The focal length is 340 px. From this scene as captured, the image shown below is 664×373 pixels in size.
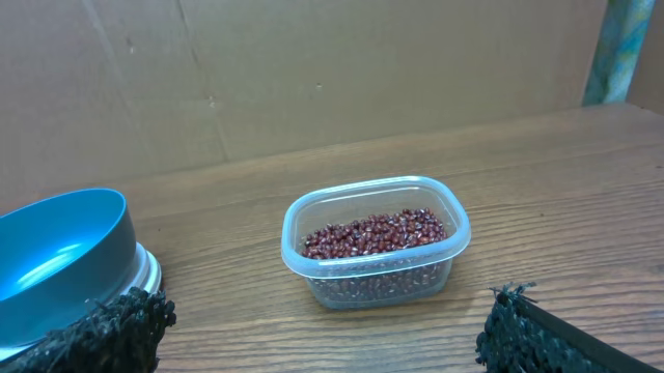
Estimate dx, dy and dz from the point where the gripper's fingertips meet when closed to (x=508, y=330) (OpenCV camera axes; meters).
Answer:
(0.046, 0.002, -0.009)

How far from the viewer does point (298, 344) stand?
0.926 feet

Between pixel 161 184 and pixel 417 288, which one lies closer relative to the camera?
pixel 417 288

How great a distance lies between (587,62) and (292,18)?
523mm

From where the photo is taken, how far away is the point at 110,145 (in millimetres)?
621

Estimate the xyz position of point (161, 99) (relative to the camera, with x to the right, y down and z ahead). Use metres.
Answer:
(-0.293, -0.149, 0.584)

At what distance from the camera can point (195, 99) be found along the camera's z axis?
1.924 feet

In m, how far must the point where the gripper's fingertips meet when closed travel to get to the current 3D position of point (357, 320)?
0.217

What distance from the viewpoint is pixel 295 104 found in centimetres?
59.9

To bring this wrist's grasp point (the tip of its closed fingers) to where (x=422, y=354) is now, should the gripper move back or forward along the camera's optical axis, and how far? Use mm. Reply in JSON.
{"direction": "forward", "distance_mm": 163}

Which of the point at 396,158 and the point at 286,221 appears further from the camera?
the point at 396,158

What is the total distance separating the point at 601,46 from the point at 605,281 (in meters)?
0.495

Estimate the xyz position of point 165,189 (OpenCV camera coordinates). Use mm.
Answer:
(-285, 7, 584)

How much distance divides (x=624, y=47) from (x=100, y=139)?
0.954 meters

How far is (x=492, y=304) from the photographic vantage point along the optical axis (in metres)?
0.286

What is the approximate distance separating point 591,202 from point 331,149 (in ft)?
1.281

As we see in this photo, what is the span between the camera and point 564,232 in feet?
1.132

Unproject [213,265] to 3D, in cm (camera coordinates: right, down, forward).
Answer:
(-13.3, 9.3, 38.6)

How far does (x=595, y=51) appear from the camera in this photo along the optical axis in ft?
1.908

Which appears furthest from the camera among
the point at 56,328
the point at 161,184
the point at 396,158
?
the point at 161,184

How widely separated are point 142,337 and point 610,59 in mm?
791

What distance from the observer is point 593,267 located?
30.1 centimetres

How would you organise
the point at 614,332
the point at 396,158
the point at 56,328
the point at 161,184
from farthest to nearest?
the point at 161,184 > the point at 396,158 > the point at 56,328 > the point at 614,332

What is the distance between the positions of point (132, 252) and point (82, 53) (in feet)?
1.341

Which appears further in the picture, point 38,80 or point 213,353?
point 38,80

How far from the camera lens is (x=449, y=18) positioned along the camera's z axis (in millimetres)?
543

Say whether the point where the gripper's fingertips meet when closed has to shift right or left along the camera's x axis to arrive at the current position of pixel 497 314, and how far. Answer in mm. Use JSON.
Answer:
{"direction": "right", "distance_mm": 47}
